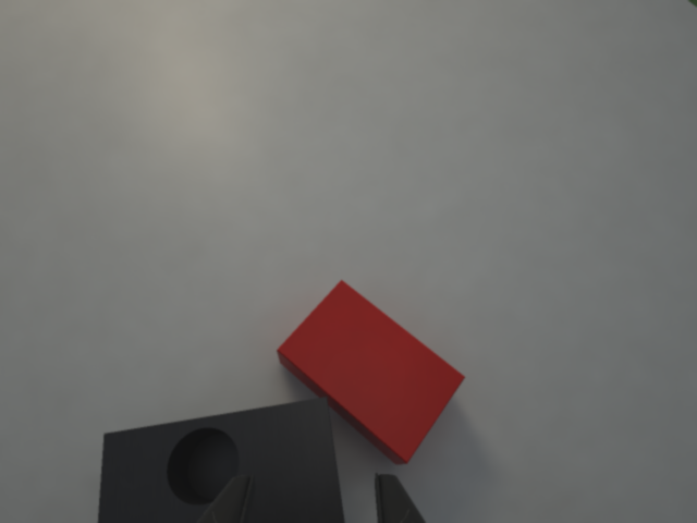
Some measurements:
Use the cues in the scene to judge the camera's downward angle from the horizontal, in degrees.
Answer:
64°
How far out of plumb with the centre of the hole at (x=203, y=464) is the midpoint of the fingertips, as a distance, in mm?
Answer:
54 mm
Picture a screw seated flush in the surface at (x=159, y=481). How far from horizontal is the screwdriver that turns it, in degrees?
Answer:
90°
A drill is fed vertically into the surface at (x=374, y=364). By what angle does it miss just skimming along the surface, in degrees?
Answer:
90°
